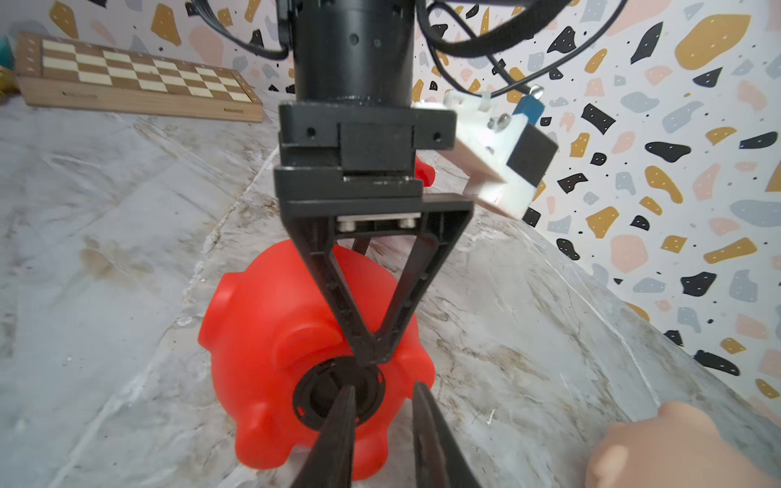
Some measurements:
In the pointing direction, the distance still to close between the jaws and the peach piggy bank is 36 mm.
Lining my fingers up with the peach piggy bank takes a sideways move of 174 mm right.
